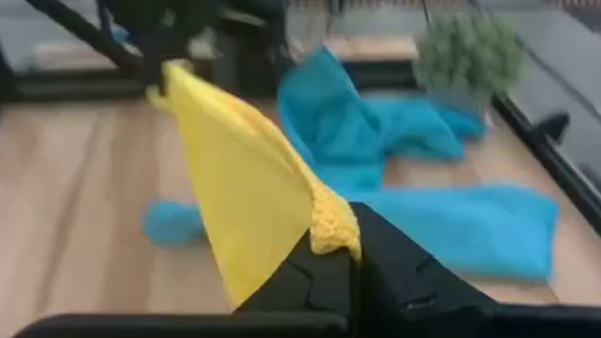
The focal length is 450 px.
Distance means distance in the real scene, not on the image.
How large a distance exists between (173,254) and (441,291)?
429 millimetres

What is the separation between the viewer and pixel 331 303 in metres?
0.062

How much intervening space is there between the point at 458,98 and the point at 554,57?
2457 millimetres

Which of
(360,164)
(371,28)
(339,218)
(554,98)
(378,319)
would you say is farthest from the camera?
(371,28)

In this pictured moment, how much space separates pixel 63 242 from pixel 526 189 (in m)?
0.523

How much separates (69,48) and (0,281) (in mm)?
436

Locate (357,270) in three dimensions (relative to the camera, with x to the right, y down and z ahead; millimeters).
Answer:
(10, 18, 83)

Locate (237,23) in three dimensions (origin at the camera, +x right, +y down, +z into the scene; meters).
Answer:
(-0.054, -0.126, 0.384)

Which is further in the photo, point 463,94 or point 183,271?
point 463,94

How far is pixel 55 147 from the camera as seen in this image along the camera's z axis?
57.1cm

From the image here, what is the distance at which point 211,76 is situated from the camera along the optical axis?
2.246 feet

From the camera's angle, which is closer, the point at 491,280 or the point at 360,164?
the point at 491,280

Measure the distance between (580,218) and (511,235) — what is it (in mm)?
115

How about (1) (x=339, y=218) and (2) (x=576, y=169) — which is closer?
(1) (x=339, y=218)

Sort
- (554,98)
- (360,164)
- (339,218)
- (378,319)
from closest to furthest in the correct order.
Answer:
(378,319), (339,218), (360,164), (554,98)

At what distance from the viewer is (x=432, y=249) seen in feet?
1.536

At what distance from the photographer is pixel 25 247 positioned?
18.02 inches

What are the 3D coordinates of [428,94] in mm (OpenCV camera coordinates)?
(184, -108, 647)

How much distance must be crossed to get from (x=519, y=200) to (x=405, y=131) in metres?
0.154

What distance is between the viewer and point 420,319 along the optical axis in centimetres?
5.8

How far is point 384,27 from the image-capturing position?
2.735m

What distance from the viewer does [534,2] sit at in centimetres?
324.6

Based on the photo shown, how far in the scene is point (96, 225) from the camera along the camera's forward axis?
0.484 metres
